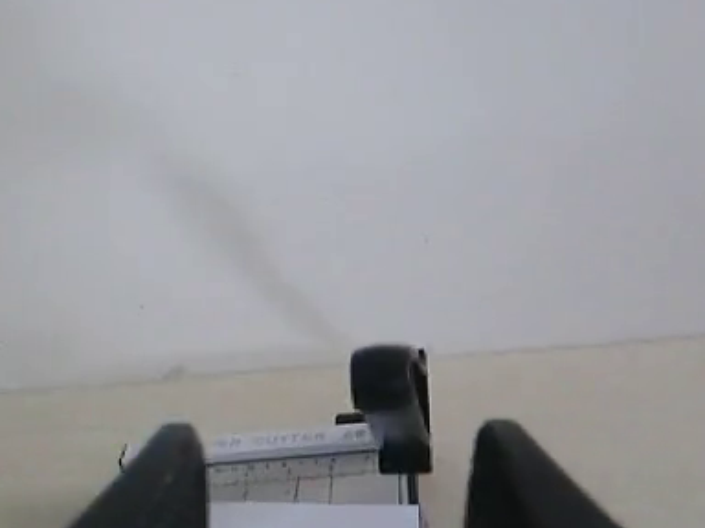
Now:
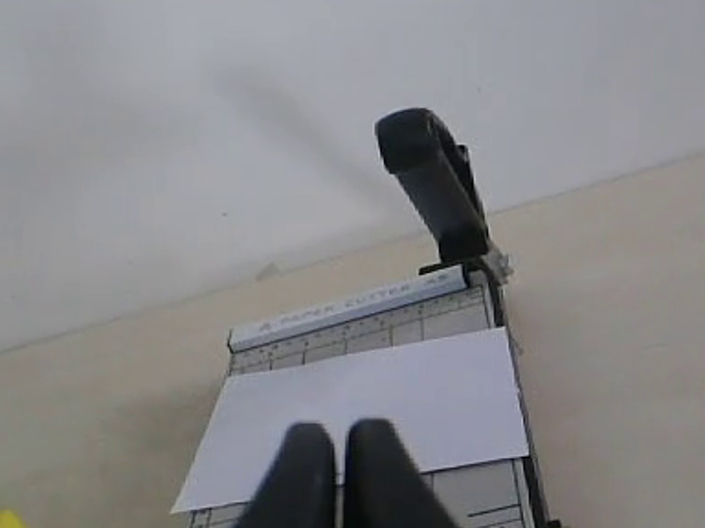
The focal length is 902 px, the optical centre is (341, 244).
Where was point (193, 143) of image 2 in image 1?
[126, 231]
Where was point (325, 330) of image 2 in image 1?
[228, 466]
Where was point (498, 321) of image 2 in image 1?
[411, 498]
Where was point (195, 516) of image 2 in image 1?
out of view
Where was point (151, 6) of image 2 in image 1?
[113, 87]
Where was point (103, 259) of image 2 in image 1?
[2, 328]
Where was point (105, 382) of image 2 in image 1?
out of view
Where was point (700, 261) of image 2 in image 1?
[618, 463]
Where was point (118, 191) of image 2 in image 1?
[34, 262]
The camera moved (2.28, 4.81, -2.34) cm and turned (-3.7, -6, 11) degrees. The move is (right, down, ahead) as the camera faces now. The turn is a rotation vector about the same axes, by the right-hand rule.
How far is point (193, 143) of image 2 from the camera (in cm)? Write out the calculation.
In image 1: (126, 231)
Lens distortion: small
With the camera's turn undone = (126, 231) rotated by (3.7, 6, -11) degrees = (219, 205)
Parallax in y = 205 − 143 = 62 px
Pixels from centre = 205 − 244 = -39 px
Depth = (focal length × move down − pixels from centre × move ahead) / parallax = (902 × 4.81 − (-39) × (-2.34)) / 62 = (4338.62 − 91.26) / 62 = 4247.36 / 62 = 68.5 cm
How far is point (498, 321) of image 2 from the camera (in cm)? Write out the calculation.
In image 1: (411, 498)
Lens distortion: small
With the camera's turn undone = (411, 498) rotated by (3.7, 6, -11) degrees = (547, 413)
Parallax in y = 413 − 321 = 92 px
Pixels from centre = 413 − 244 = 169 px
Depth = (focal length × move down − pixels from centre × move ahead) / parallax = (902 × 4.81 − 169 × (-2.34)) / 92 = (4338.62 − (-395.46)) / 92 = 4734.08 / 92 = 51.5 cm
